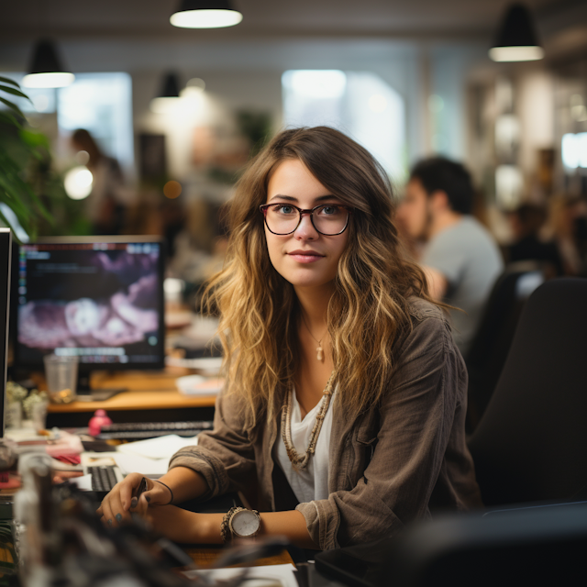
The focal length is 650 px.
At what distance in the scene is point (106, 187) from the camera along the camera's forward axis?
8055 mm

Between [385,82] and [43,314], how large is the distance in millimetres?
7572

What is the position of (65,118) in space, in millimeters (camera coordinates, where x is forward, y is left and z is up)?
(8609, 3031, 2323)

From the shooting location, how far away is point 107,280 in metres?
2.15

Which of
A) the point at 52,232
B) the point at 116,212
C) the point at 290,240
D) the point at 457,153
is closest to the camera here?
the point at 290,240

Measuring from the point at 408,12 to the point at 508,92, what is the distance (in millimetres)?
1682

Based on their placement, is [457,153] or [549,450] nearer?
[549,450]

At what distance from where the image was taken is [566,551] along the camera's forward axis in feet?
1.74

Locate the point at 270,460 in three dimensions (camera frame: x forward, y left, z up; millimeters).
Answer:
(1383, 50, -357)

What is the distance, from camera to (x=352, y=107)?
357 inches

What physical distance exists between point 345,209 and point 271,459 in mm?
549

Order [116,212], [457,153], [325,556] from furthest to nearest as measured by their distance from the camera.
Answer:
[457,153], [116,212], [325,556]

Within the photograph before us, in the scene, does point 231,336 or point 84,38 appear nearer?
point 231,336

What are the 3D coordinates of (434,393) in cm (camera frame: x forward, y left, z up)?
(119, -26, -18)

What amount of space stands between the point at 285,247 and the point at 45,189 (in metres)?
2.06

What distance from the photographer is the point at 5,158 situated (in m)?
1.62

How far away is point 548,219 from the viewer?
613 cm

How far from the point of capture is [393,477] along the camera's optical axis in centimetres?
115

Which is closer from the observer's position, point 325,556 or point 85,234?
point 325,556

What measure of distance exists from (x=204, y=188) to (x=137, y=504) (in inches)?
316

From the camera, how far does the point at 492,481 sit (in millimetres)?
1440

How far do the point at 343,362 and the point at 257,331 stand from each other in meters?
0.24

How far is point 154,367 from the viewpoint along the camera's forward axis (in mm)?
2189
